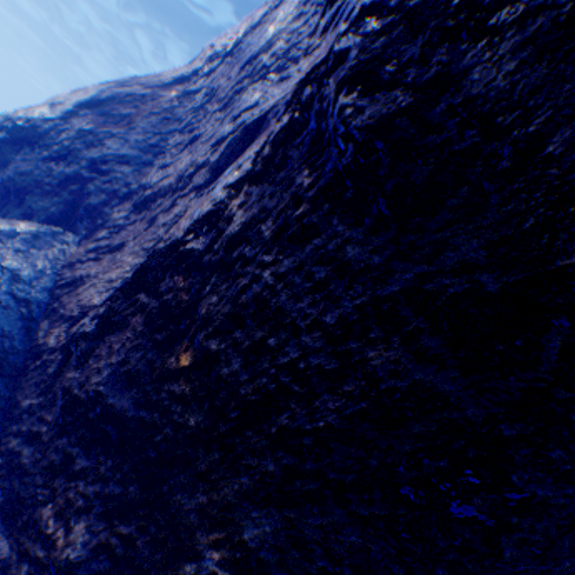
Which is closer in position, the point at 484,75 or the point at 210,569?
the point at 484,75

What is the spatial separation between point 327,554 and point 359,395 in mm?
563

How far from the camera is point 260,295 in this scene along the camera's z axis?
2085 mm

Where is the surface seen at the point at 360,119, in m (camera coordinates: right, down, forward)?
(0.21, -0.51, 1.80)

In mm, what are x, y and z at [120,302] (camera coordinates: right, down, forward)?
(-915, 86, 2808)

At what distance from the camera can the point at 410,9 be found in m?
1.78

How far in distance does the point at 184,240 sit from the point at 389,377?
134cm

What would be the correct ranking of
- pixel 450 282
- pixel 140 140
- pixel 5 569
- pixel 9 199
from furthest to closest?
1. pixel 9 199
2. pixel 140 140
3. pixel 5 569
4. pixel 450 282

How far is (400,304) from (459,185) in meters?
0.37

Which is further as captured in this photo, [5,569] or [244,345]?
[5,569]

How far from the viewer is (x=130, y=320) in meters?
2.70

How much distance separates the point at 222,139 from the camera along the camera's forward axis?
146 inches

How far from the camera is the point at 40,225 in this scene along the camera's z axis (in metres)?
4.37

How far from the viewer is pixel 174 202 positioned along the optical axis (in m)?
3.69

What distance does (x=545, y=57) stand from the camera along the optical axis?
1458mm

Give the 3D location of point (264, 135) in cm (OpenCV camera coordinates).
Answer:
(-14, -76, 285)

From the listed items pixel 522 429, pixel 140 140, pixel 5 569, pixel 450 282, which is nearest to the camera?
pixel 522 429

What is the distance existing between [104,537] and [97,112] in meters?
4.04

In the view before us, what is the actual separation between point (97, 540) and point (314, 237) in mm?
1732

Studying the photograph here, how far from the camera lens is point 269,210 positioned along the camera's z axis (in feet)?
7.23

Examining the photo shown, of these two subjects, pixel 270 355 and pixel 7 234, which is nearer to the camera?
pixel 270 355

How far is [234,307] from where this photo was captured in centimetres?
217

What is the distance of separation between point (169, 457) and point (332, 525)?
34.3 inches
